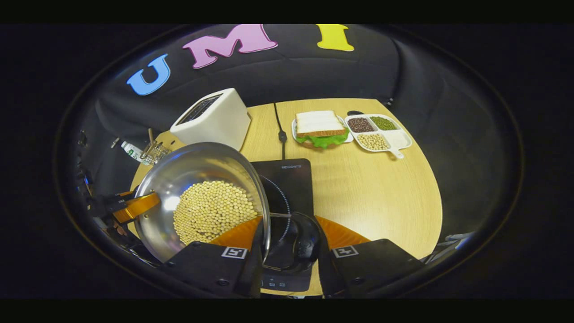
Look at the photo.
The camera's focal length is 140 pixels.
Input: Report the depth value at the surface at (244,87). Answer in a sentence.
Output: Relative to the camera, the surface at (244,87) sits at a depth of 42.2 centimeters.
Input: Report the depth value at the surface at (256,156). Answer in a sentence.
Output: Relative to the camera, the surface at (256,156) sits at a depth of 29.2 centimeters.
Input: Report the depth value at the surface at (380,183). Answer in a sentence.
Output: Relative to the camera, the surface at (380,183) sits at a depth of 20.4 centimeters.
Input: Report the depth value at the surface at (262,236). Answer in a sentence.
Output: Relative to the camera, the surface at (262,236) sits at a depth of 10.0 centimeters.
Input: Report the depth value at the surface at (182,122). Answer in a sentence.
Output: Relative to the camera, the surface at (182,122) sits at a depth of 20.8 centimeters.
